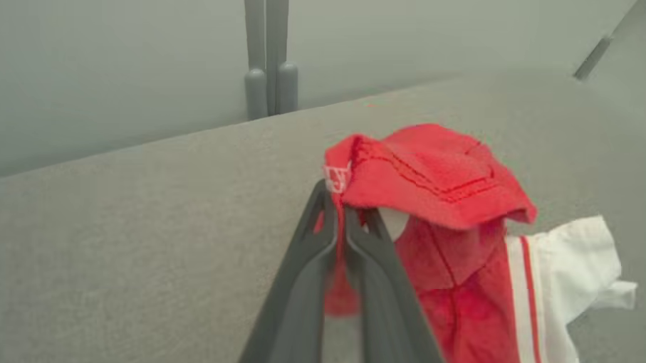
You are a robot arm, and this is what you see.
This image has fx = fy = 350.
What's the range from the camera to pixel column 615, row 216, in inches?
15.2 in.
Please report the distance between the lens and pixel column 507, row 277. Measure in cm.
21.1 cm.
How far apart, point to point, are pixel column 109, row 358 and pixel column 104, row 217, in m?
0.115 m.
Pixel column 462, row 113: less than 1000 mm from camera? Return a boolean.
True
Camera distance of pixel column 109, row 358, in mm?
229 mm.
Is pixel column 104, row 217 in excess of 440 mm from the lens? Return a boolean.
False
